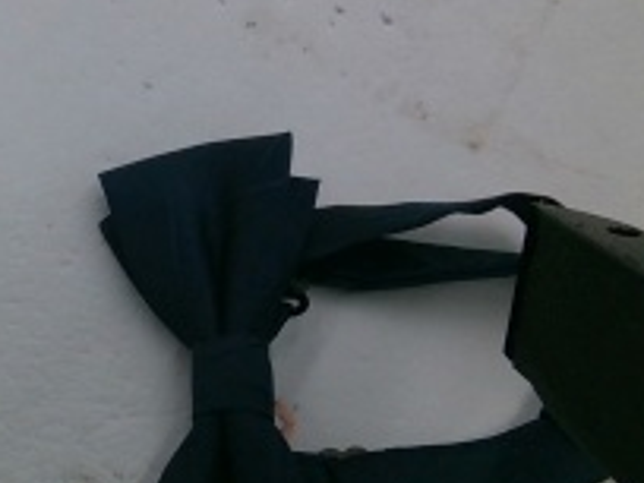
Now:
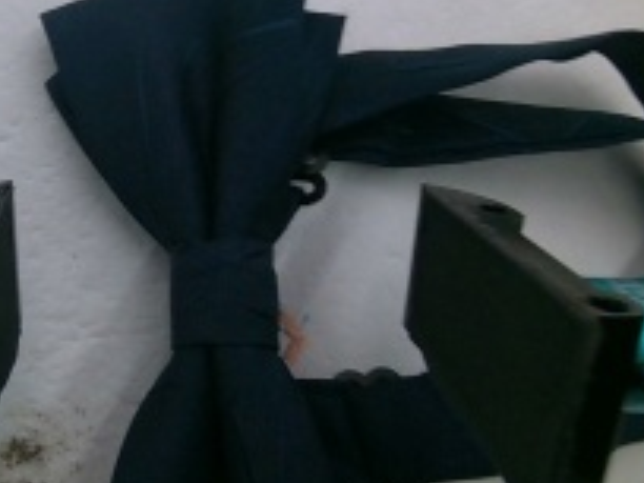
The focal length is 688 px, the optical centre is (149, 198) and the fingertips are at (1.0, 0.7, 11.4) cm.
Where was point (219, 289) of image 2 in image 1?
[228, 370]
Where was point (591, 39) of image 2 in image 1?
[499, 200]
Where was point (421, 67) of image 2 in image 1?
[374, 217]
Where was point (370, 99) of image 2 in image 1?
[338, 238]
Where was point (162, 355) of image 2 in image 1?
[184, 431]
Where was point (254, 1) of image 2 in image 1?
[253, 168]
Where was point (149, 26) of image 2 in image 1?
[178, 184]
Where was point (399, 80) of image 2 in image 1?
[358, 225]
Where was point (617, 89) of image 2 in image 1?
[522, 237]
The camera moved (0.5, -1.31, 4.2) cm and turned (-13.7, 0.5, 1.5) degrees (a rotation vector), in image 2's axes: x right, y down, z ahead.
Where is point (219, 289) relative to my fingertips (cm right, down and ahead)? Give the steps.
Match in image 1: (228, 370)
Lens distortion: small
With the camera's turn undone = (228, 370) rotated by (13.7, -0.5, -1.5) degrees = (222, 200)
Parallax in y = 200 − 289 = -89 px
Pixels from centre = 200 − 198 = 2 px
Depth = (focal length × move down − pixels from centre × move ahead) / parallax = (688 × (-1.31) − 2 × 4.2) / (-89) = (-901.28 − 8.4) / (-89) = -909.68 / (-89) = 10.2 cm
Right of the camera = (x − centre x) × depth / focal length = (219 − 149) × 10.2 / 688 = 1.0 cm
Down from the camera = (y − centre y) × depth / focal length = (289 − 198) × 10.2 / 688 = 1.3 cm
From the fingertips = (right, down, depth) − fingertips = (1.0, 1.3, 10.2) − (1.0, 0.7, 11.4) = (0.0, 0.6, -1.2) cm
Is that point where the fingertips would close? yes
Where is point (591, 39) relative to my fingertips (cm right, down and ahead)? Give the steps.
Match in image 1: (499, 200)
Lens distortion: small
With the camera's turn undone = (499, 200) rotated by (13.7, -0.5, -1.5) degrees = (500, 23)
Parallax in x = 500 − 591 = -91 px
Pixels from centre = 500 − 149 = 351 px
Depth = (focal length × move right − pixels from centre × move ahead) / parallax = (688 × 0.5 − 351 × 4.2) / (-91) = (344 − 1474.2) / (-91) = -1130.2 / (-91) = 12.4 cm
Right of the camera = (x − centre x) × depth / focal length = (591 − 149) × 12.4 / 688 = 8.0 cm
Down from the camera = (y − centre y) × depth / focal length = (39 − 198) × 12.4 / 688 = -2.9 cm
From the fingertips = (right, down, depth) − fingertips = (8.0, -2.9, 12.4) − (1.0, 0.7, 11.4) = (7.0, -3.6, 1.0) cm
Is that point where the fingertips would close? no
